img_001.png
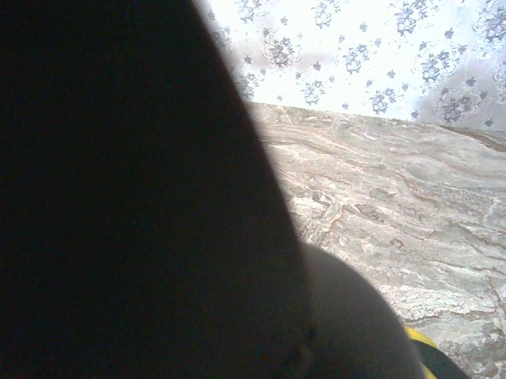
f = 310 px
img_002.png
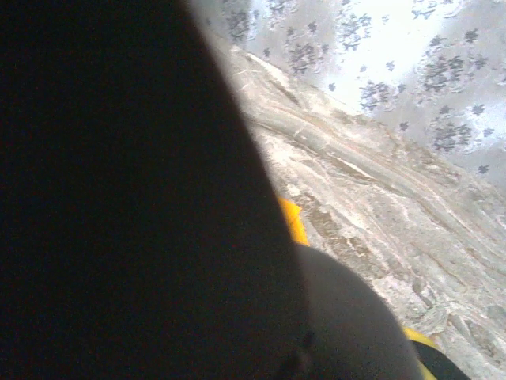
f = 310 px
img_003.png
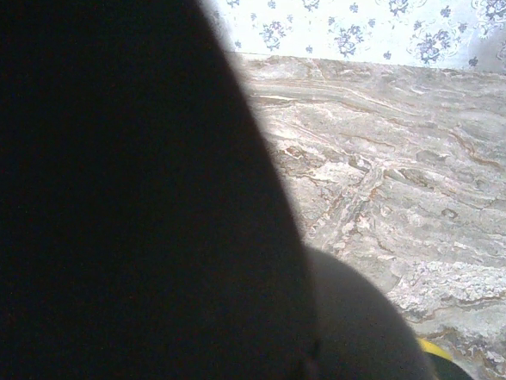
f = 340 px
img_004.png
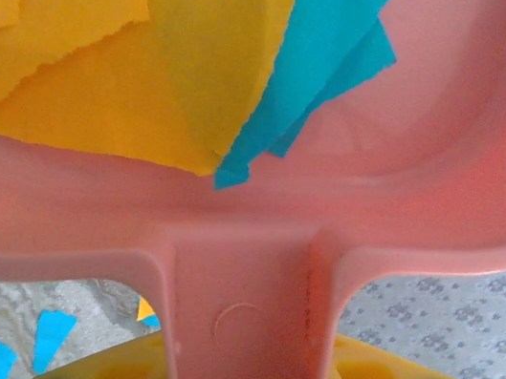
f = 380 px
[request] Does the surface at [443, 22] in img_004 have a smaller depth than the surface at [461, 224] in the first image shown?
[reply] yes
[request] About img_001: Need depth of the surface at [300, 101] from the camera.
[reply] ~55.3 centimeters
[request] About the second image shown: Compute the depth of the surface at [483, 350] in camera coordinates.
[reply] ~28.0 centimeters
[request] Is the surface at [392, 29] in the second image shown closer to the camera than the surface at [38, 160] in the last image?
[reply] no
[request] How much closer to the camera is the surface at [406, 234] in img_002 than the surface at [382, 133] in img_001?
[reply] 16.5 centimeters
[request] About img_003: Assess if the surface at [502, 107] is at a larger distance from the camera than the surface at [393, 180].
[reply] yes
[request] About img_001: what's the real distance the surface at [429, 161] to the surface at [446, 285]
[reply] ~20.4 centimeters
